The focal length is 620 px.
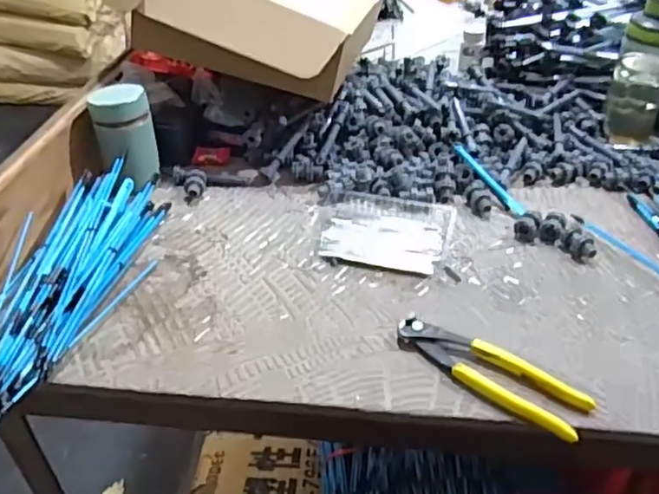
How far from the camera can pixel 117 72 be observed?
0.749 metres

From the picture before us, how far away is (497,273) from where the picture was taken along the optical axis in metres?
0.617

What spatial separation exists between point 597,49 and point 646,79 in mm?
93

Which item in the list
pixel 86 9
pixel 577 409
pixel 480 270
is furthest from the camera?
pixel 86 9

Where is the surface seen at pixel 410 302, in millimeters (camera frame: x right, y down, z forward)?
(77, 52, 586)

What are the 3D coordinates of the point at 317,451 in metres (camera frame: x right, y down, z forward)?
(-0.020, 0.350, 1.053)

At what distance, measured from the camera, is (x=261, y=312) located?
1.889ft

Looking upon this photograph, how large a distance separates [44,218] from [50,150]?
7.2 centimetres

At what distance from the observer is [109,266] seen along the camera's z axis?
1.960 feet

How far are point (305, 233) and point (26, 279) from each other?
0.273 meters

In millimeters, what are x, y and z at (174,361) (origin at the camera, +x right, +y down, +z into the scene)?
(-133, 99, 532)

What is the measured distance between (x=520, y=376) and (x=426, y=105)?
400 millimetres

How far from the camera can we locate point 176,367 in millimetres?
527

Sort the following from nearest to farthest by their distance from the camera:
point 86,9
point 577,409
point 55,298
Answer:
point 577,409 → point 55,298 → point 86,9

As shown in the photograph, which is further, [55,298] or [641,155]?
[641,155]

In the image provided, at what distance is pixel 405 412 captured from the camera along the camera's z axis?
19.27 inches

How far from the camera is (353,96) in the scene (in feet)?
2.632

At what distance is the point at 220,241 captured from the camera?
66.3 centimetres

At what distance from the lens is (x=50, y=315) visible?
530mm

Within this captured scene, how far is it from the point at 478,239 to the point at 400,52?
515 millimetres

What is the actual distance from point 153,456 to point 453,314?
0.910m

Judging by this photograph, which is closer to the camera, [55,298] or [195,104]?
[55,298]
